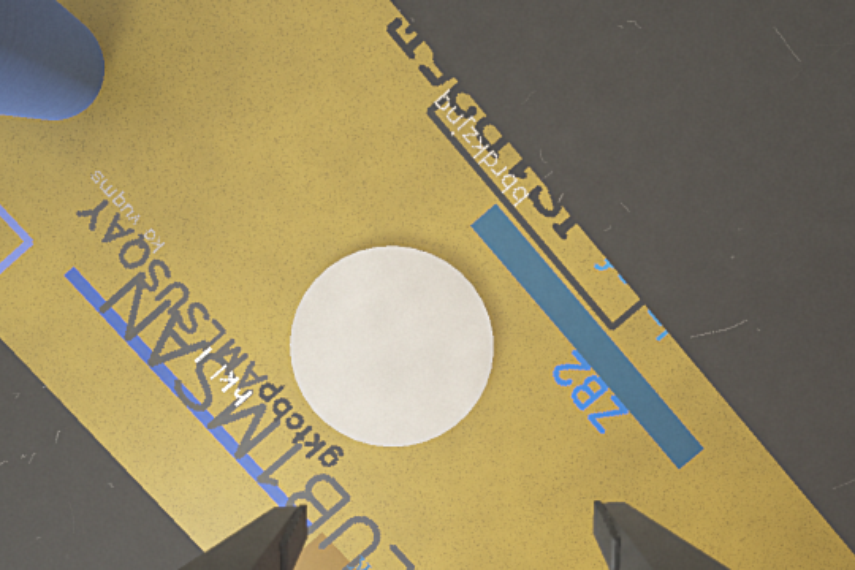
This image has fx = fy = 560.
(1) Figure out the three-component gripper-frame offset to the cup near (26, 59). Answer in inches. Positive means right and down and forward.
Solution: (-6.6, -5.7, 3.6)
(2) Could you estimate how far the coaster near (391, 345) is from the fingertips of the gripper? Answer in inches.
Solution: 5.6
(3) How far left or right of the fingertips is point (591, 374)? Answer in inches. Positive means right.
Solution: 2.9
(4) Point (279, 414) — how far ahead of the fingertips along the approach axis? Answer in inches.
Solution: 5.6
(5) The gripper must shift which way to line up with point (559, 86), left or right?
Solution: right
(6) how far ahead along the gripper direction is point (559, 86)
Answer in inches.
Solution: 5.9
